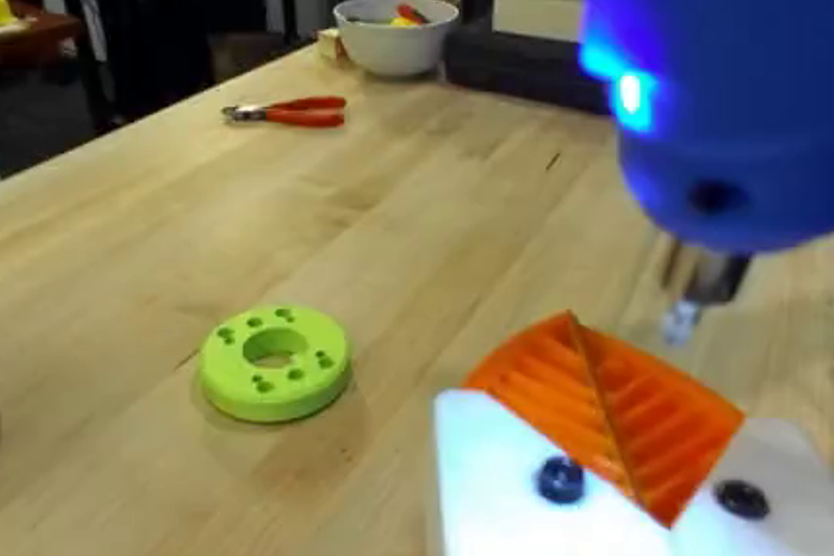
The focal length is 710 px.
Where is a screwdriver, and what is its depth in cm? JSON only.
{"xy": [776, 88], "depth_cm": 6.8}
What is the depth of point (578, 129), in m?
0.76
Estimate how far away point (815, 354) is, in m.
0.45
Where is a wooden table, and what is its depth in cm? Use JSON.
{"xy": [426, 226], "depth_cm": 58.0}
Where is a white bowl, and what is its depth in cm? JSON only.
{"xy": [397, 35], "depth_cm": 81.1}
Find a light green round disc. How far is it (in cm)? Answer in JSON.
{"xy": [275, 364], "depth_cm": 43.4}
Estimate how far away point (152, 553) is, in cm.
33.0
